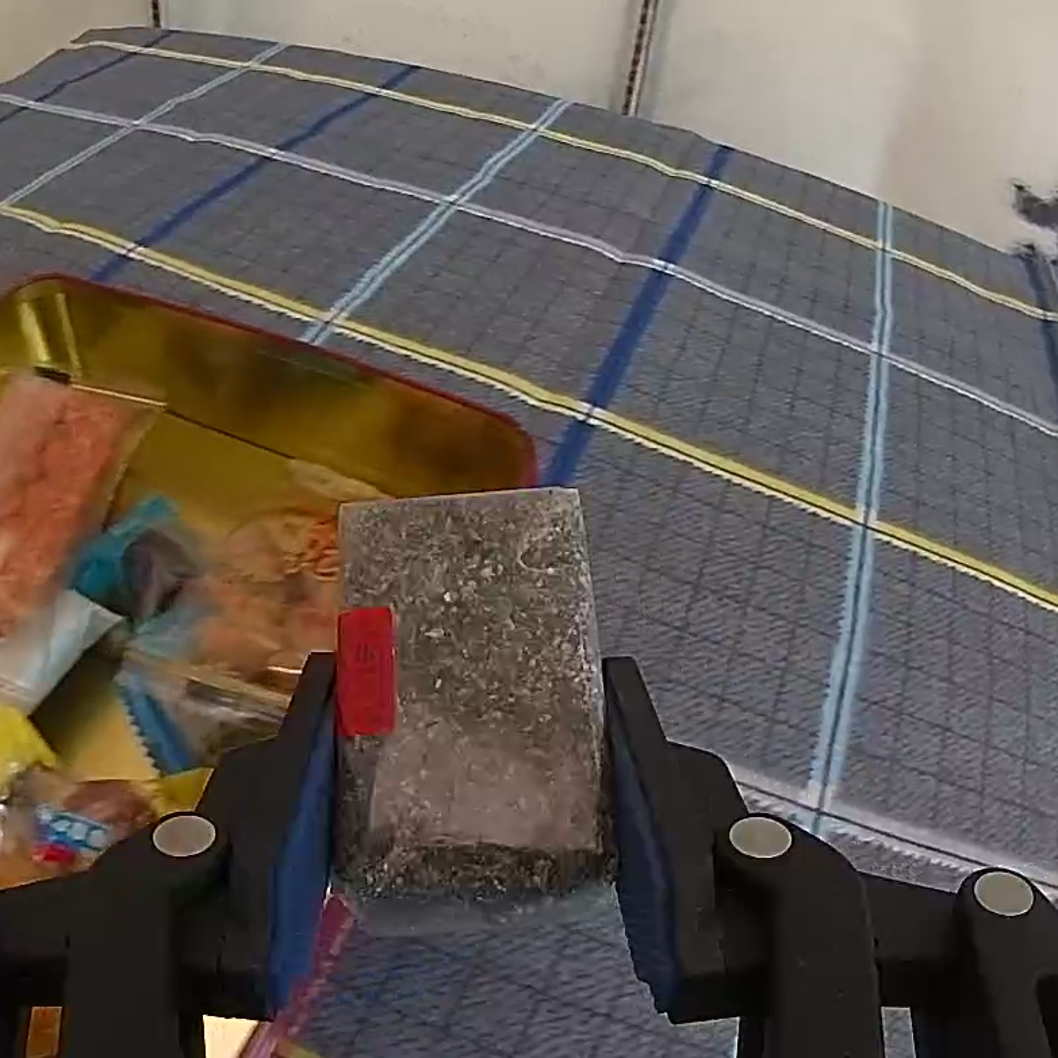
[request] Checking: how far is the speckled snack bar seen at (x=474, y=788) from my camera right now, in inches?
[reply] approx. 3.7 in
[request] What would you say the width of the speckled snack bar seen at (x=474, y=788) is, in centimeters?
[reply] approx. 2.8 cm
